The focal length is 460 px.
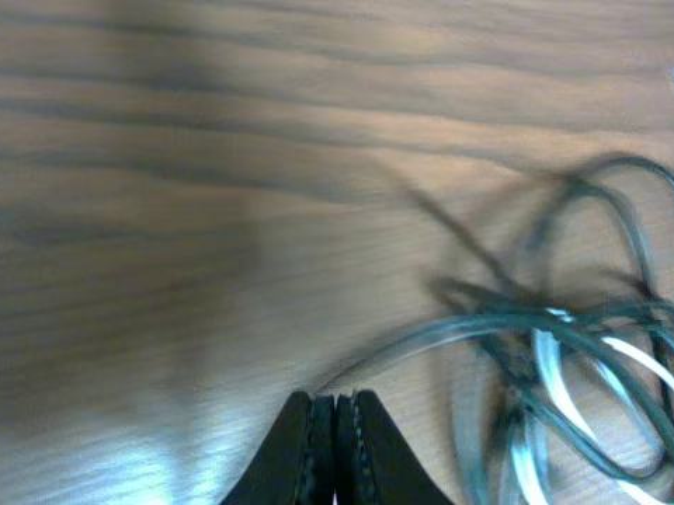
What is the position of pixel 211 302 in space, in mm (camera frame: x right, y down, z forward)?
(-38, 15, 136)

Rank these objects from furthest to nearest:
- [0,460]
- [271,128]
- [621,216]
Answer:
[621,216], [271,128], [0,460]

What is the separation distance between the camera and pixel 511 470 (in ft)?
0.564

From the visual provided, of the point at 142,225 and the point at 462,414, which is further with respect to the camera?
the point at 462,414

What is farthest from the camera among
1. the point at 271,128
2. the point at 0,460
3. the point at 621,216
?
the point at 621,216

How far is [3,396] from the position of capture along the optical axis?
0.375 ft

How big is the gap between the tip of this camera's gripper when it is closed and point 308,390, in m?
0.053

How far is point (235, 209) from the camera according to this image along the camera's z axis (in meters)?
0.141

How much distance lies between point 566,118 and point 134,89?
0.176 meters

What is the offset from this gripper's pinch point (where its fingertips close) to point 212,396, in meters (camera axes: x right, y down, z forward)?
(-0.035, 0.009, 0.039)

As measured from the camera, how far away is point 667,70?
0.769 ft

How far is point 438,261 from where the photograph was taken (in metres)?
0.170

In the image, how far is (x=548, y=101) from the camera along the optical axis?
199 mm

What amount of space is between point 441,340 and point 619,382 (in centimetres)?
9.1

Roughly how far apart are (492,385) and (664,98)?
0.583 ft

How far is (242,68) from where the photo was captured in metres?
0.146

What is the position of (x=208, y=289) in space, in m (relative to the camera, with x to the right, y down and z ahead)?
(-0.039, 0.011, 0.136)

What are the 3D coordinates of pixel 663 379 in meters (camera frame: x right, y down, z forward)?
(0.148, 0.058, 0.206)

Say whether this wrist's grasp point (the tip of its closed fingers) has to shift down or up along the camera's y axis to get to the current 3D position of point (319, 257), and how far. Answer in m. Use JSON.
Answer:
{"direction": "up", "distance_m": 0.032}

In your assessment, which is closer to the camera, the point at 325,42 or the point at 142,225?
the point at 142,225

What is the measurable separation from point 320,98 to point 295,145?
1.9 cm

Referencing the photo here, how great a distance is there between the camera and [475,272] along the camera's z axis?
17.6 cm

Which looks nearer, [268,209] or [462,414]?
[268,209]

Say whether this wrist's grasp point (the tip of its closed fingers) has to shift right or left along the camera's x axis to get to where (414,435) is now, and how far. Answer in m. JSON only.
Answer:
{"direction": "right", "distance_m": 0.029}

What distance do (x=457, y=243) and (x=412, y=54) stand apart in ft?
0.241

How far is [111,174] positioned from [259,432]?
88mm

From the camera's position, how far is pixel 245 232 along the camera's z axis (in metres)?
0.142
